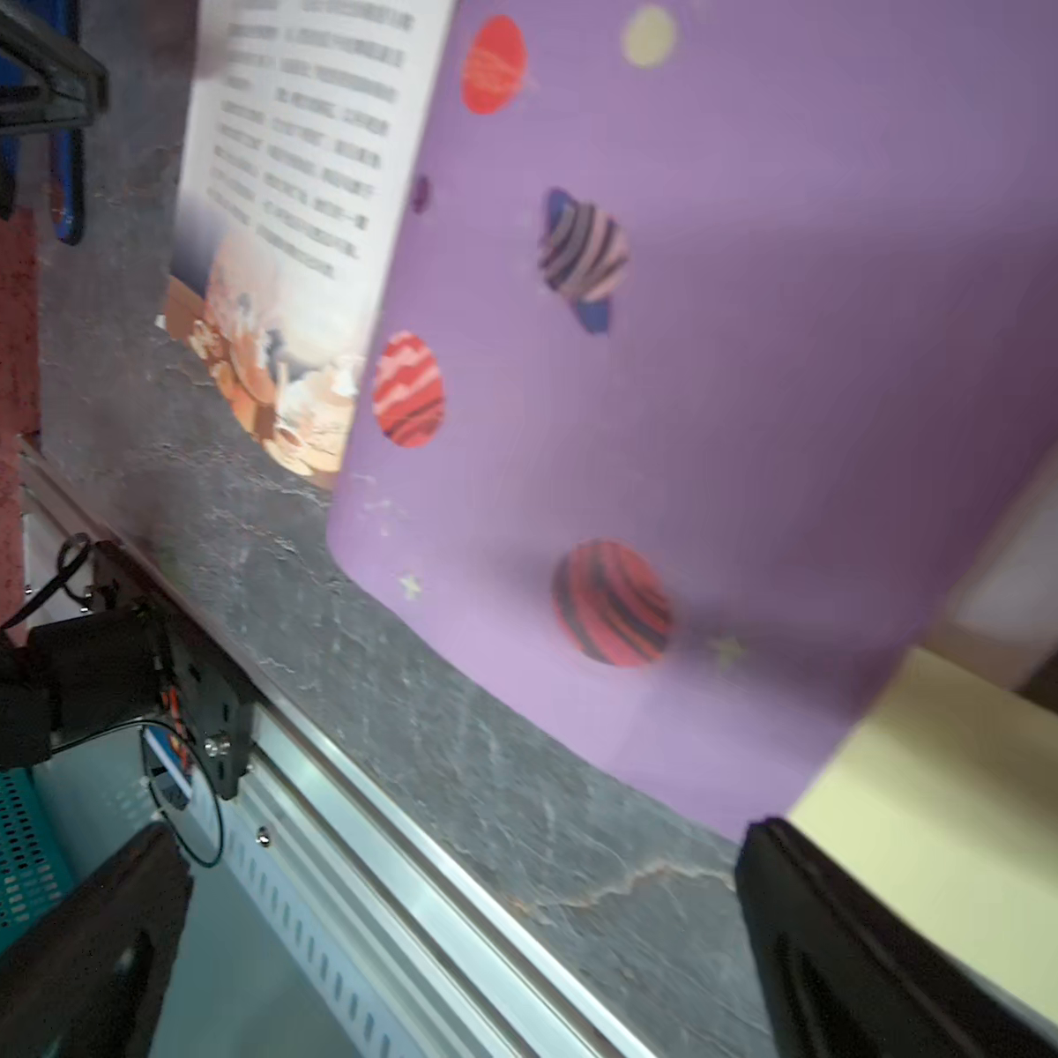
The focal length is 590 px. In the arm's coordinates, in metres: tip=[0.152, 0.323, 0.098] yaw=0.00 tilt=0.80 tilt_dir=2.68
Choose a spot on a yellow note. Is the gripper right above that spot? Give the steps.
Yellow note: at (1033, 846)
Spot straight below the gripper: (651, 714)
Gap right in the picture: about 0.069 m
Gap up in the picture: about -0.011 m
Picture right, in the arm's axes = (cos(yaw), sin(yaw)) = (cos(0.00), sin(0.00)) = (1.000, 0.000)
Picture up, in the arm's axes = (-sin(yaw), cos(yaw)) = (0.000, 1.000)
Move = gap right * picture right + gap up * picture up = 0.069 * (1.000, 0.000) + (-0.011) * (0.000, 1.000) = (0.069, -0.011) m
Target = tip + move = (0.152, 0.323) + (0.069, -0.011) = (0.221, 0.312) m
Length of the move = sqrt(0.069^2 + (-0.011)^2) = 0.070 m
Lined up (within 0.02 m)? 0.070 >= 0.02, so no
